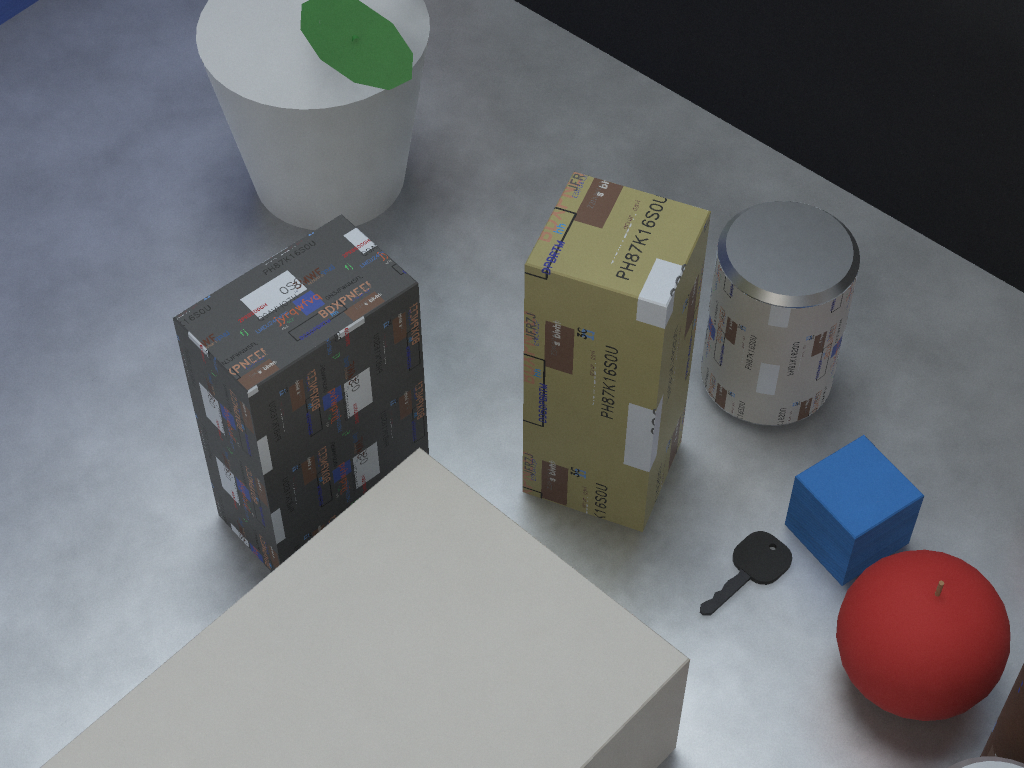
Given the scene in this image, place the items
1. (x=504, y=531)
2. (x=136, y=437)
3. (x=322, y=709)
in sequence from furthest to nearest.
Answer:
(x=136, y=437) > (x=504, y=531) > (x=322, y=709)

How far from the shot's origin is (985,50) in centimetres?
117.3

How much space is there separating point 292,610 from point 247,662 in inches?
1.28

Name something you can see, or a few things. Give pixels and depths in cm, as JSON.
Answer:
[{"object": "can", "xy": [778, 311], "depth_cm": 91.4}, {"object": "box", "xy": [305, 385], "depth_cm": 82.9}]

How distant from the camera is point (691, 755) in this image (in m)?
0.875

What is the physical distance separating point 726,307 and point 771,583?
0.146 metres

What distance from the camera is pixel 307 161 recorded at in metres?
1.022

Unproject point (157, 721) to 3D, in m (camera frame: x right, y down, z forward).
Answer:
(-0.155, 0.148, 0.786)

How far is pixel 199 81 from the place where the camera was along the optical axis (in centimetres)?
116.5

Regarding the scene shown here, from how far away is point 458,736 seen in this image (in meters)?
0.782

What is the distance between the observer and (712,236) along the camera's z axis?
3.552ft

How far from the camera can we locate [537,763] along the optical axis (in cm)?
77.4

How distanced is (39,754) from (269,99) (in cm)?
36.7

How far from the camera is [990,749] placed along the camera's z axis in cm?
81.7

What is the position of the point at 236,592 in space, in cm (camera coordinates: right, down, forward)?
(-14.3, 10.8, 93.1)

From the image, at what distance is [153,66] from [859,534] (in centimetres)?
56.9

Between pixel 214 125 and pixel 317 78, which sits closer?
pixel 317 78

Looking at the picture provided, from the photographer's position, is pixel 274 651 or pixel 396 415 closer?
pixel 274 651
